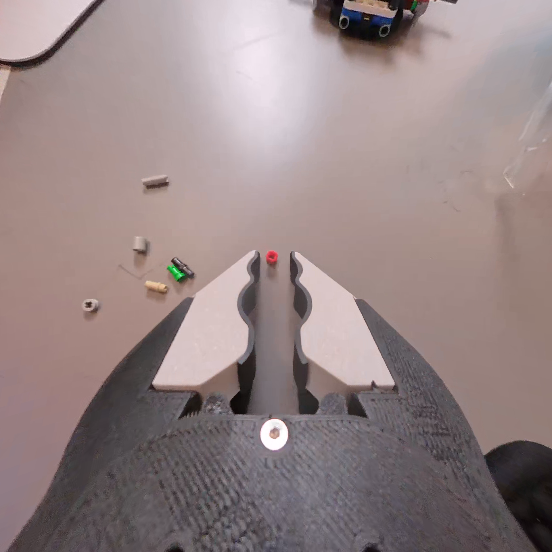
[request] Straight-line distance, the grey bush seen at (139, 244) to the spot at (523, 29)? Reply in plain English.
[reply] Somewhere around 36.0 cm.
[request] distance camera the grey axle seen at (154, 180)
Reply in plain English.
[reply] Maybe 15.5 cm.
[request] Which is farther away in this picture, the spot at (523, 29) or the grey bush seen at (139, 244)? Reply in plain English.
[reply] That would be the spot at (523, 29).
[request] The spot at (472, 397) is how far from the camera? Reply in plain English.
[reply] Estimated at 14.8 cm.
[request] If I'm looking through this camera, how far away is the tan pin seen at (155, 286)? Reply in plain English.
[reply] About 14.3 cm.
[request] Along the viewing direction, how far away is the spot at (340, 296)? Reply in plain English.
[reply] 9.7 cm from the camera.
[request] From the camera, how far is the spot at (379, 434)? Reply in plain English.
[reply] Roughly 5.0 cm from the viewpoint.
